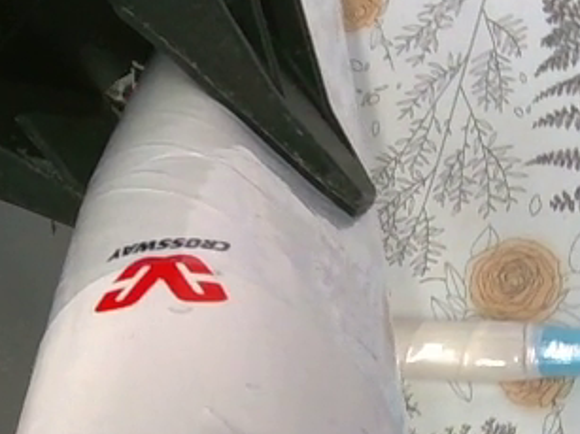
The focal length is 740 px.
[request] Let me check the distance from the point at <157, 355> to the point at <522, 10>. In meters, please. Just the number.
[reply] 0.326
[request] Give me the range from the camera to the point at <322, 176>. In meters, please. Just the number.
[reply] 0.179
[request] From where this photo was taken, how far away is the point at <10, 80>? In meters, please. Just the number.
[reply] 0.192
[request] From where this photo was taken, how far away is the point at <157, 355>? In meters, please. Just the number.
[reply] 0.100
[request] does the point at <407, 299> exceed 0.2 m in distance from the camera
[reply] yes
